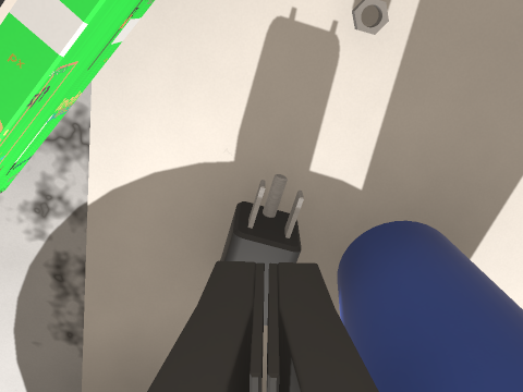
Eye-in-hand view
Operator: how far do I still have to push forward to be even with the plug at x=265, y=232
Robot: ~1.6 inches.
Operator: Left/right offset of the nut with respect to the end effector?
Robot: Right 1.3 inches.
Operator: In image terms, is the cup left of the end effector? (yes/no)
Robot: No.
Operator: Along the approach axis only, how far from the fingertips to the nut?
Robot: ~2.4 inches.
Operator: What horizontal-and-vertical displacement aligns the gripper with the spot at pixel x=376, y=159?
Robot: Right 1.5 inches, up 0.6 inches.
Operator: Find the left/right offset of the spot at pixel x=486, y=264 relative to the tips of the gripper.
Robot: Right 3.3 inches.
